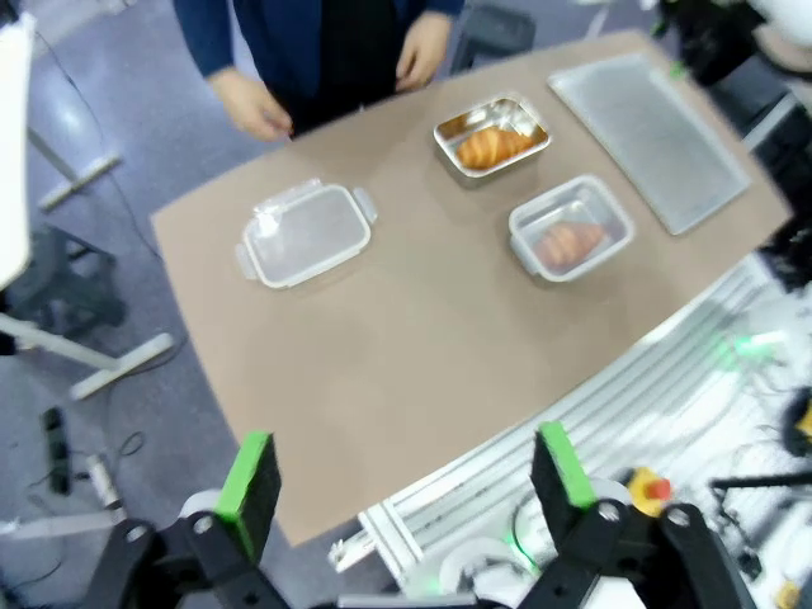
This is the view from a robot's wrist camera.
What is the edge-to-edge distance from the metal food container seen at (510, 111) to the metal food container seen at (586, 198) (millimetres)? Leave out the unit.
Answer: 63
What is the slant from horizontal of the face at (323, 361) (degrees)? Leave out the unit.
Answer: 0
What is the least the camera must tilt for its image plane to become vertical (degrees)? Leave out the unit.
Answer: 72
